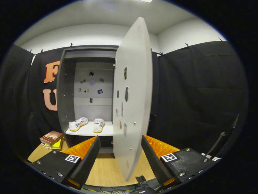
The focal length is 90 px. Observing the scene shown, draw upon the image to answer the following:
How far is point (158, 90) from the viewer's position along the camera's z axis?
120.3cm

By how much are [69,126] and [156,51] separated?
2166 millimetres

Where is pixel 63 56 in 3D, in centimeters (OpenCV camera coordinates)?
(-38.1, -28.5, 36.4)

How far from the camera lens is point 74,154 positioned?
67 millimetres

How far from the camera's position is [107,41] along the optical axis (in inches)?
49.61

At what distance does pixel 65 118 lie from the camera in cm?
44.9

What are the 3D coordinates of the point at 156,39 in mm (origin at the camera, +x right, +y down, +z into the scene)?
(731, -1701, 1706)

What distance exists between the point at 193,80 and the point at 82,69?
109.6cm

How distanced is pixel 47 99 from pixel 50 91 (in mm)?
136

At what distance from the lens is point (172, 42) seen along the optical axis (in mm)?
1330

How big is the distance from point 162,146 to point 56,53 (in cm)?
139.8

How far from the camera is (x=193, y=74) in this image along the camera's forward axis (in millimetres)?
720

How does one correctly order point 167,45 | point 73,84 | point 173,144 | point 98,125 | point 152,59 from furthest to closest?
1. point 167,45
2. point 152,59
3. point 173,144
4. point 73,84
5. point 98,125

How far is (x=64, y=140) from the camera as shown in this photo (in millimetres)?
616

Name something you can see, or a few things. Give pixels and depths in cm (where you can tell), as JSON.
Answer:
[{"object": "door", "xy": [132, 97]}, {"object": "shoe cabinet", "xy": [65, 89], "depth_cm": 48.3}]

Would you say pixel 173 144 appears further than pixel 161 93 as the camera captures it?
No

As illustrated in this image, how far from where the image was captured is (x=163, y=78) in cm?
113.4

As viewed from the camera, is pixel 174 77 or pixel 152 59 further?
pixel 152 59
